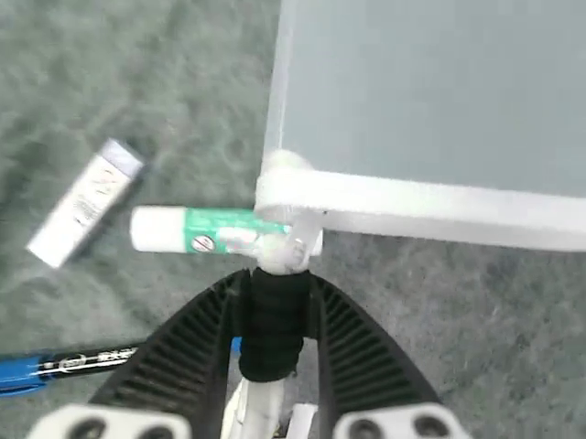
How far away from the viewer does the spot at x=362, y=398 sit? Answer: 8.4 cm.
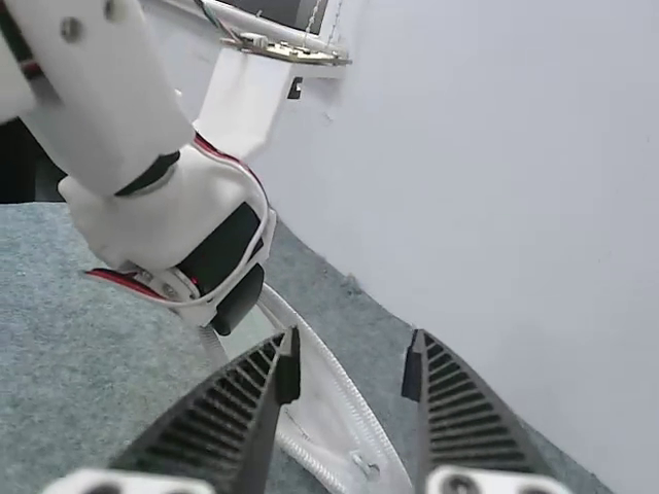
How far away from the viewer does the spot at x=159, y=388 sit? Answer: 38.5 cm.
